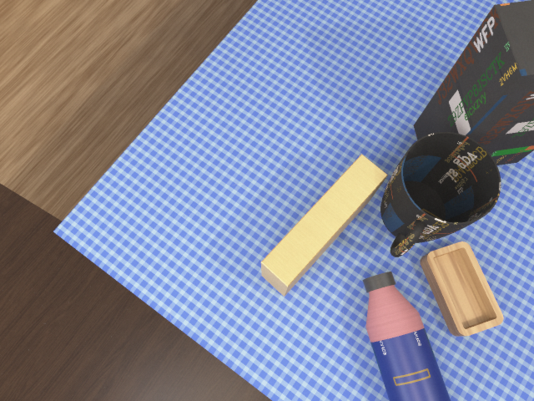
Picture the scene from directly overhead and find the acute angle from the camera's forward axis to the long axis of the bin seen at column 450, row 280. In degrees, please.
18
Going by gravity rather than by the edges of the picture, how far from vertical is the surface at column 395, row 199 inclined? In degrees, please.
2
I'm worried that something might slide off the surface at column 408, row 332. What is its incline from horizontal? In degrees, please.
8
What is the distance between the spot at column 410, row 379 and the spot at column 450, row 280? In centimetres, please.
12.2
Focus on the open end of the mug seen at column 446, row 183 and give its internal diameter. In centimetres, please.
8.4
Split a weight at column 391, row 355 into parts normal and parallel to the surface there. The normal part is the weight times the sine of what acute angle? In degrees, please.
50
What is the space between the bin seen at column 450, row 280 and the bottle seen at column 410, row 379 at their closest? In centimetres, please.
3.3
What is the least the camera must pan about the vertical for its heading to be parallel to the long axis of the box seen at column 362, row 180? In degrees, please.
42
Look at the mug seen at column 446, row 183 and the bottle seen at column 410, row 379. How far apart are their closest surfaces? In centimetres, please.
1.5
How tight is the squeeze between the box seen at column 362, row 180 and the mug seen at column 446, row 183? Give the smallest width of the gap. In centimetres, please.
0.5
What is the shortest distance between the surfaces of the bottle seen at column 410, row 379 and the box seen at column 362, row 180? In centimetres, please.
4.8
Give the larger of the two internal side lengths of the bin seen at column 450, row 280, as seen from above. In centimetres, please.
7.4
